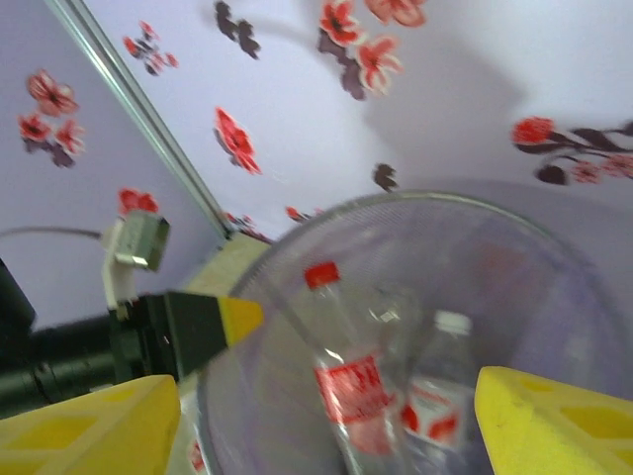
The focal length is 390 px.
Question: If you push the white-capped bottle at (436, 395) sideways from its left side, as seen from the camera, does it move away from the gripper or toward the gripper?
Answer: Away from the gripper

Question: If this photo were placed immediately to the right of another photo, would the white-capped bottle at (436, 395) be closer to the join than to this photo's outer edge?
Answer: No

